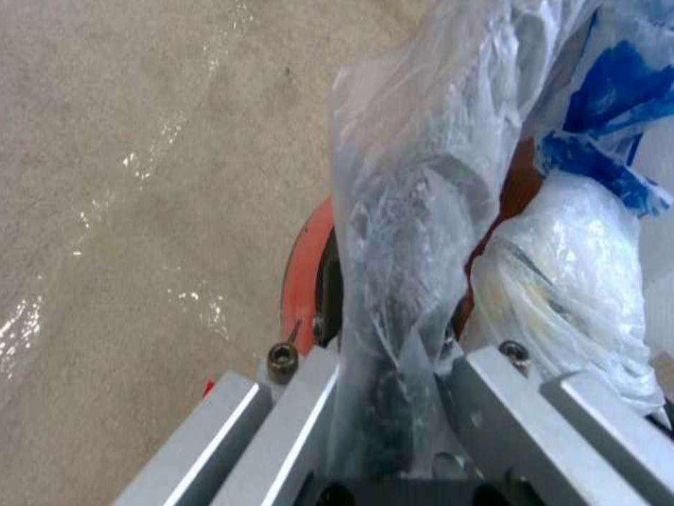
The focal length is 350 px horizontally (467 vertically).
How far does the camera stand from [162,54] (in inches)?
19.98

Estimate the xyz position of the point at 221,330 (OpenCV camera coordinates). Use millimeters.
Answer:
(-141, 71, 428)

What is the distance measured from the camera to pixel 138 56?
491 millimetres

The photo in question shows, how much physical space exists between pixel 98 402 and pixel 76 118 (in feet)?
0.872

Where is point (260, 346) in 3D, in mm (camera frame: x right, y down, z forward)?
(-96, 88, 441)

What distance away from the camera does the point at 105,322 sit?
1.259 ft

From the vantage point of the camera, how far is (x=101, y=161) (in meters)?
0.432

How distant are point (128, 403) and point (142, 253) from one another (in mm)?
130

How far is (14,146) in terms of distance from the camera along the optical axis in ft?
1.313

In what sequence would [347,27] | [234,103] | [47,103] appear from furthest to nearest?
[347,27] → [234,103] → [47,103]

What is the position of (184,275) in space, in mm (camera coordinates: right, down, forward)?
(-188, 21, 430)

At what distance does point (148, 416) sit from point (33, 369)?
113mm

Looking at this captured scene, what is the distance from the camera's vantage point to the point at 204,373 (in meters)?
0.407

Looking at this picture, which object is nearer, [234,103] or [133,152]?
[133,152]

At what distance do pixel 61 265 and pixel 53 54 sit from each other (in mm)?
220

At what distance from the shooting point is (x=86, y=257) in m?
0.395

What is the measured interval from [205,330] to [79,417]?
0.134m

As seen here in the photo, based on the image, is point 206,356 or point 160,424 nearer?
point 160,424

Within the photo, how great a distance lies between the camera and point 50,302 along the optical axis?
1.213 feet

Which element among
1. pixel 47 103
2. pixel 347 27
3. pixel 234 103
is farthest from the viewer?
pixel 347 27

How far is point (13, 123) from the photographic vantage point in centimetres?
40.6

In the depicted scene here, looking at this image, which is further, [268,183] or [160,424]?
[268,183]

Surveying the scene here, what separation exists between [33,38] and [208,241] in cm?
29.3
